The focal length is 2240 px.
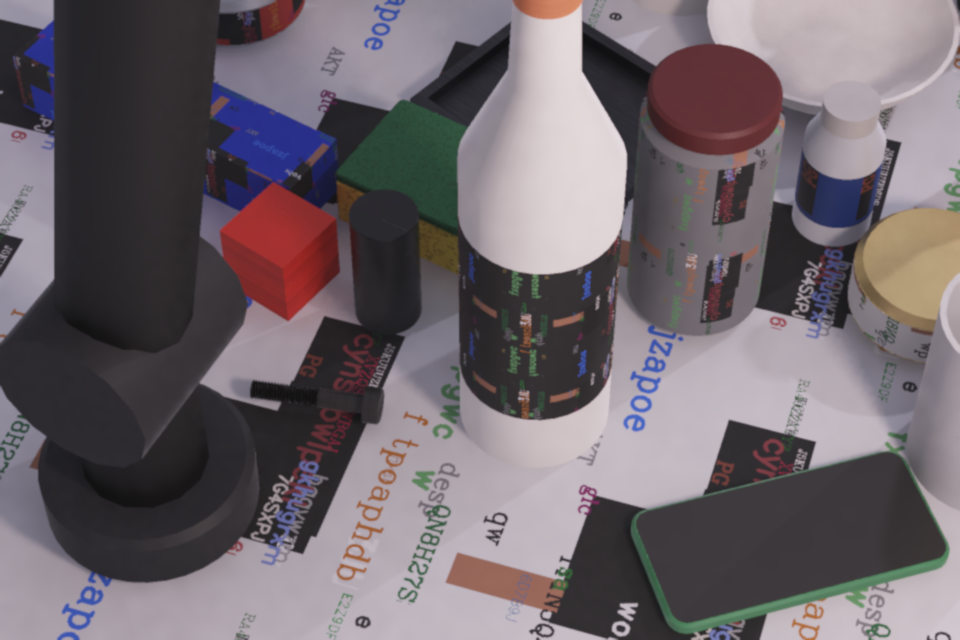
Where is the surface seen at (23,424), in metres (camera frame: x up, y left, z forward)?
(-0.053, 0.233, 1.142)

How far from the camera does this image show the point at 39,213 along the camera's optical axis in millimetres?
1233

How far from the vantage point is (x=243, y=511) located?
1.08m

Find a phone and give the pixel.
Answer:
(788, 541)

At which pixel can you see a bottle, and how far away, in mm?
[840, 166], 1170 mm

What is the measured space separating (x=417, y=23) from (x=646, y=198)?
271mm

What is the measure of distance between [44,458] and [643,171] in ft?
1.06

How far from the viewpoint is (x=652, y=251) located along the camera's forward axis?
113.6 cm

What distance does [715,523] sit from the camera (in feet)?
3.59

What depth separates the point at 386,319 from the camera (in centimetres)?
116.8

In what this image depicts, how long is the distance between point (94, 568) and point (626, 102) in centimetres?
41.8

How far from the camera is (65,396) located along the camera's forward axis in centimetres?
98.6

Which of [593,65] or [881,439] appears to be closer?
[881,439]

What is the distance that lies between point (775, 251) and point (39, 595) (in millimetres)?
432

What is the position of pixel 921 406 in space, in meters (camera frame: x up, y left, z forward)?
(-0.042, -0.216, 1.094)

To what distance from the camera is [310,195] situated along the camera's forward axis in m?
1.22

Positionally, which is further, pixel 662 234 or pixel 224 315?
pixel 662 234

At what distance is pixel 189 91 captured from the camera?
843mm

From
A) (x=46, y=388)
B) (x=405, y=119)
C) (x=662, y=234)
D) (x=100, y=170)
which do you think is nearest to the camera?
(x=100, y=170)
